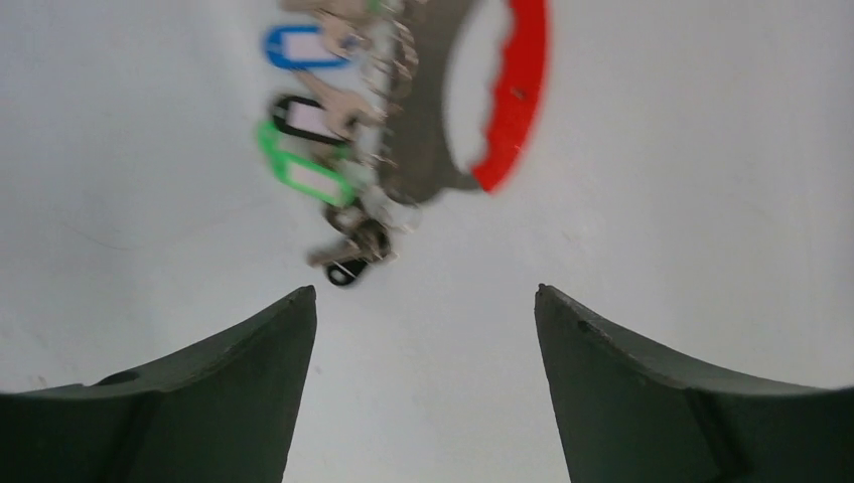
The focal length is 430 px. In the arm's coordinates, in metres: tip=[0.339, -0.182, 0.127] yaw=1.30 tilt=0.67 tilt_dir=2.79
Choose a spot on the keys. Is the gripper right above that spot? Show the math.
Keys: pixel (345, 109)
Where the gripper would land: (413, 233)
Offset right in the picture ≈ -0.038 m
Offset up in the picture ≈ 0.074 m
Picture right, in the arm's axes = (cos(yaw), sin(yaw)) = (cos(1.30), sin(1.30)) = (0.267, 0.964)
Picture up, in the arm's axes = (-sin(yaw), cos(yaw)) = (-0.964, 0.267)
Move = offset right × picture right + offset up × picture up = -0.038 × (0.267, 0.964) + 0.074 × (-0.964, 0.267) = (-0.081, -0.017) m
Target = tip + move = (0.339, -0.182) + (-0.081, -0.017) = (0.258, -0.199) m
Length of the move = √((-0.081)² + (-0.017)²) = 0.083 m
Lined up (within 0.02 m)? 0.083 ≥ 0.02, so no
